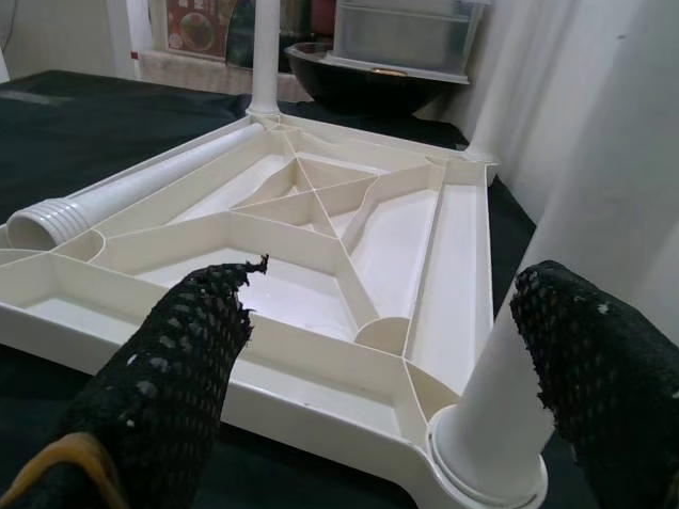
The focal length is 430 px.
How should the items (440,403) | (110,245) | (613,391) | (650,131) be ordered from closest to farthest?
(613,391)
(650,131)
(440,403)
(110,245)

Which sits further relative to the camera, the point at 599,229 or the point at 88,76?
the point at 88,76

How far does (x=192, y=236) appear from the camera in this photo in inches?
12.92

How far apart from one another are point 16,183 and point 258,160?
24.2 cm

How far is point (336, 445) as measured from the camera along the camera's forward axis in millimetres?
186

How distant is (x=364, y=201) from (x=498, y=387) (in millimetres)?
287

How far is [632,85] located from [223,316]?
0.103 metres

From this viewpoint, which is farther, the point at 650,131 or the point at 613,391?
the point at 650,131

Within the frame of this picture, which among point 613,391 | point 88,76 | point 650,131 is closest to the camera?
point 613,391

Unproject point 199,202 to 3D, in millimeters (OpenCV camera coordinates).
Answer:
(-130, -48, 398)

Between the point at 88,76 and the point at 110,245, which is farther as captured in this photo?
the point at 88,76

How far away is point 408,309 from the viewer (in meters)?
0.291

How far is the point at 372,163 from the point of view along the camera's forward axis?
54.8cm

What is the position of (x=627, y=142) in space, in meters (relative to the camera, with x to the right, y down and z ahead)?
(0.067, -0.026, 0.098)

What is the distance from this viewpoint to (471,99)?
0.723 m

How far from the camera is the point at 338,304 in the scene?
0.987ft

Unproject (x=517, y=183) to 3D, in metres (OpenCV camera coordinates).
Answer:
(0.218, -0.088, 0.523)

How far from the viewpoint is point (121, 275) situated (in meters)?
0.239

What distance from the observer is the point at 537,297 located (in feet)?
0.297

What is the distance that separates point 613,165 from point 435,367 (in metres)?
0.155

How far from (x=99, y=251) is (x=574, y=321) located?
0.937 ft

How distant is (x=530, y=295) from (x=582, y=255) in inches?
1.15

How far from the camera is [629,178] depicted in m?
0.099
